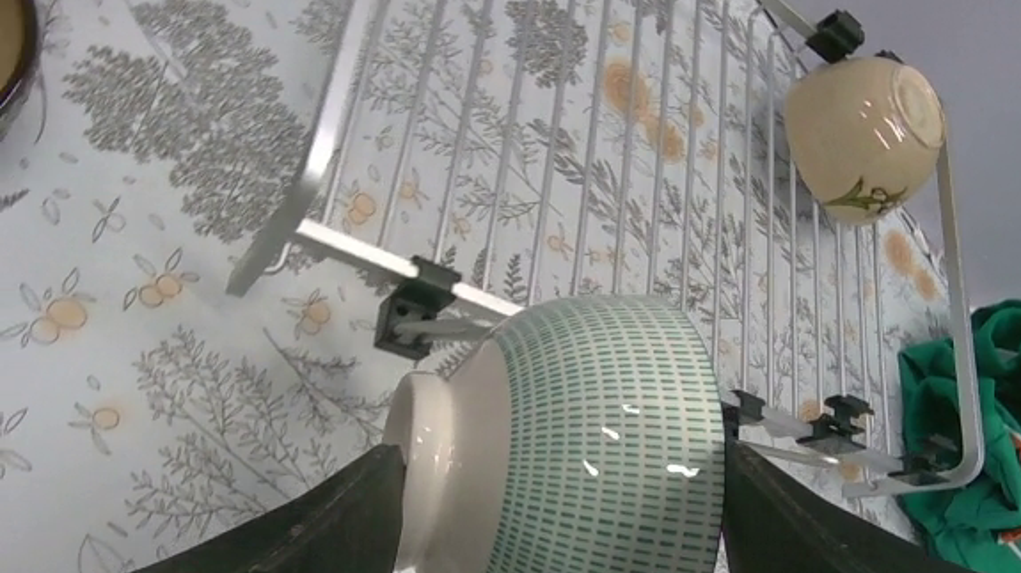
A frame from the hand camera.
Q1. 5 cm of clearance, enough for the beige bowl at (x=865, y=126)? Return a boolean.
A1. false

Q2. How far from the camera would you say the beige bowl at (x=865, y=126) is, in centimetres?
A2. 44.1

